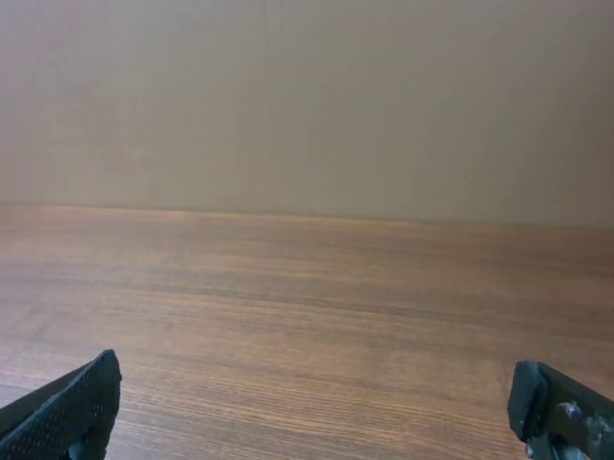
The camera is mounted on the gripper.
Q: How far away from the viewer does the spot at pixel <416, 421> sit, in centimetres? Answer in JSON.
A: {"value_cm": 30.1}
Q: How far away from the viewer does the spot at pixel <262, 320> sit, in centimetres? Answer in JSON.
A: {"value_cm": 42.2}
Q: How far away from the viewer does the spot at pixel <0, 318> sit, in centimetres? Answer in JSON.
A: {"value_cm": 45.1}
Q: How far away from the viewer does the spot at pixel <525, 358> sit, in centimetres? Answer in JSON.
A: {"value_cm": 35.0}
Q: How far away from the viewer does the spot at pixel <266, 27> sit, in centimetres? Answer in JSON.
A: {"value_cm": 55.8}
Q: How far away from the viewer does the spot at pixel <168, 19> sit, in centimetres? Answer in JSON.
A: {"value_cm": 58.4}
